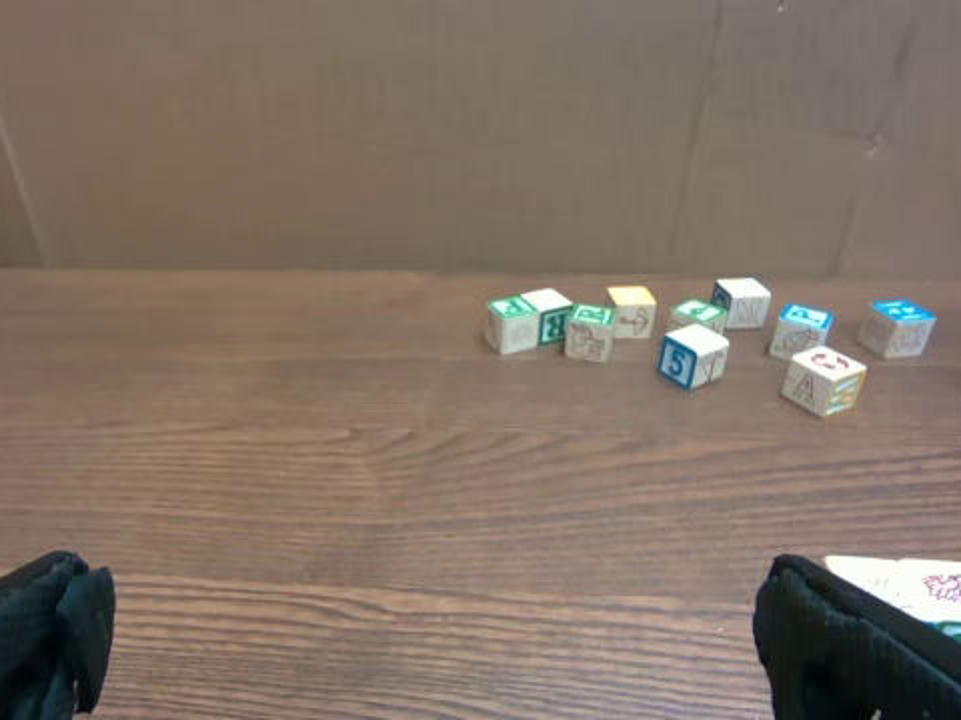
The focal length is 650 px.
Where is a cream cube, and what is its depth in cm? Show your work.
Pixel: (633, 299)
Endpoints: (632, 287), (632, 337)
Span in the image = 337 - 287 = 50 px
True span ≈ 3.8 cm
Depth = focal length * true span / span in the image = 650 * 3.8 / 50 = 49.4 cm
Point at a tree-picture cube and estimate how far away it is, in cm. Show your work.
Pixel: (895, 329)
Endpoints: (883, 356), (909, 300)
Span in the image = sqrt((909 - 883)^2 + (356 - 300)^2) = 62 px
True span ≈ 4.4 cm
Depth = focal length * true span / span in the image = 650 * 4.4 / 62 = 46.1 cm
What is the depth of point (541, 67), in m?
0.528
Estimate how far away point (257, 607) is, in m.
0.291
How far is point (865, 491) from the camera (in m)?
0.345
